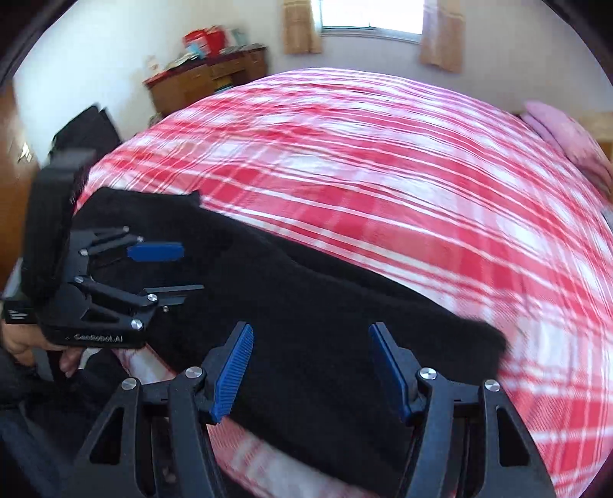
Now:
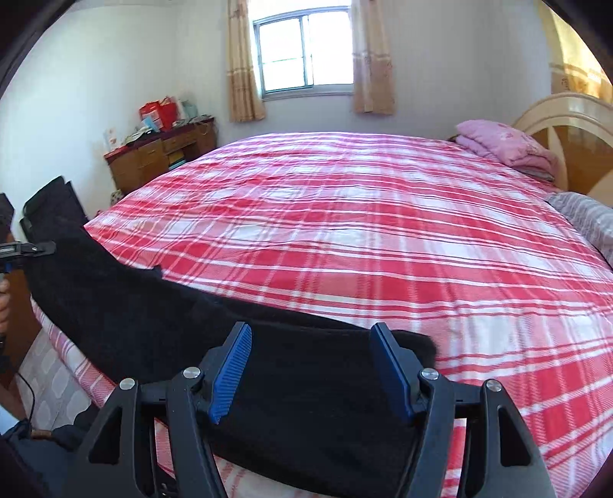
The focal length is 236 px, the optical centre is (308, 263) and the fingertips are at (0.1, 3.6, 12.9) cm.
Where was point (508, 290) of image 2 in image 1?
[569, 301]
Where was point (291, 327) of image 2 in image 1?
[354, 289]
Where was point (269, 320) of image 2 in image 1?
[330, 274]
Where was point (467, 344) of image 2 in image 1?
[530, 350]
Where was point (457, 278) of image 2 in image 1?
[527, 270]
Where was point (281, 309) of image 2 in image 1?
[345, 262]
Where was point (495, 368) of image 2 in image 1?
[546, 382]
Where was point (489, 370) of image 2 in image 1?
[541, 383]
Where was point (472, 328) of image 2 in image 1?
[537, 332]
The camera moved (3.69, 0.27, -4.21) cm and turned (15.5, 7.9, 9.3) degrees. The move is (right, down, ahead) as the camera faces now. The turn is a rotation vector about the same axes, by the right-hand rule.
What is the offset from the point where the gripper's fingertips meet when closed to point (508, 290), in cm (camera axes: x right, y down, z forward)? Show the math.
Match in image 1: (569, 301)
Lens distortion: too large to triangulate
Estimated depth ≈ 20.4 cm
Right of the camera ≈ 23.8 cm
Down from the camera ≈ 3.2 cm
Offset = (right, down, depth) - fingertips = (23.8, 3.2, 20.4) - (0.1, 3.6, 12.9) = (23.7, -0.4, 7.5) cm
Between the fingers? no
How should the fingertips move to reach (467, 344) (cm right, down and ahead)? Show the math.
Match in image 1: (530, 350)
Lens distortion: too large to triangulate
Estimated depth ≈ 16.7 cm
Right of the camera ≈ 14.3 cm
Down from the camera ≈ 7.3 cm
Offset = (right, down, depth) - fingertips = (14.3, 7.3, 16.7) - (0.1, 3.6, 12.9) = (14.2, 3.7, 3.8) cm
Between the fingers? no
